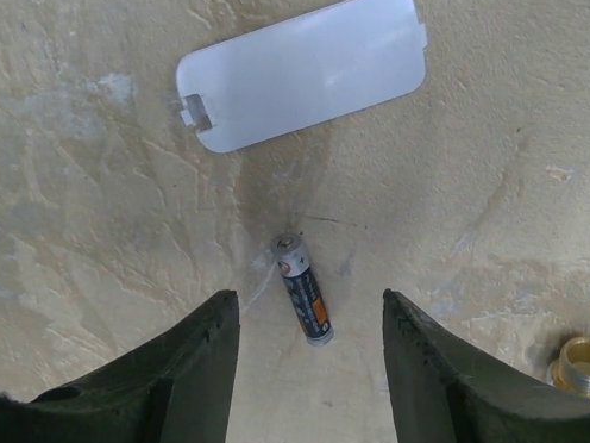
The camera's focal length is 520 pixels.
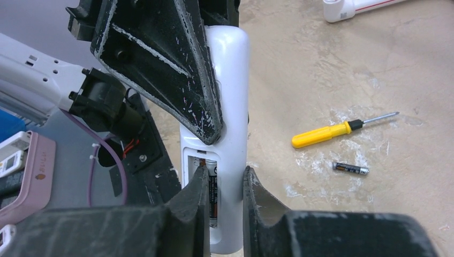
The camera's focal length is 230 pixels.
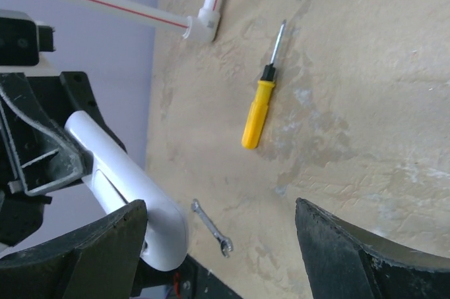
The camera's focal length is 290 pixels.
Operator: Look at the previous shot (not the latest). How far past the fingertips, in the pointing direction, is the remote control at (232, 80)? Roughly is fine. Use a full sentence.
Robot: Along the tool axis, the remote control at (232, 80) sits beyond the tool tip by 2 cm.
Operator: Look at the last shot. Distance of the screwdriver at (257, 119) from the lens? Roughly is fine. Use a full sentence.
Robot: In camera coordinates, the screwdriver at (257, 119) has a depth of 33 cm.
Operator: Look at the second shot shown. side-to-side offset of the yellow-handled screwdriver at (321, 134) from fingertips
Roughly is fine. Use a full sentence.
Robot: The left/right gap between the gripper fingers and the yellow-handled screwdriver at (321, 134) measures 13 cm to the right.
